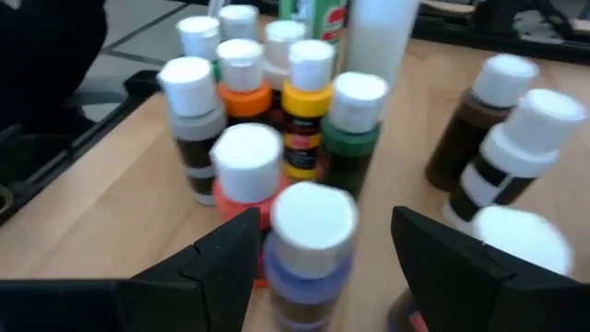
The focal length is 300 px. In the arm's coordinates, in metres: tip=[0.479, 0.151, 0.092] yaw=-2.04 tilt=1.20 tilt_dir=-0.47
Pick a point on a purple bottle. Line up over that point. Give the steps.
Purple bottle: at (314, 215)
Spot straight below the gripper: (325, 219)
Offset right in the image ≈ -0.005 m
Offset up in the image ≈ -0.008 m
Image right, in the arm's axes = (cos(yaw), sin(yaw)) = (cos(-2.04), sin(-2.04)) = (-0.452, -0.892)
Image up, in the arm's axes = (-sin(yaw), cos(yaw)) = (0.892, -0.452)
Move = offset right × image right + offset up × image up = -0.005 × (-0.452, -0.892) + (-0.008) × (0.892, -0.452) = (-0.005, 0.008) m
New position = tip + move = (0.479, 0.151) + (-0.005, 0.008) = (0.474, 0.159) m
Distance to move = √((-0.005)² + 0.008²) = 0.009 m
Lined up before the move (within 0.02 m)? 0.009 < 0.02, so yes
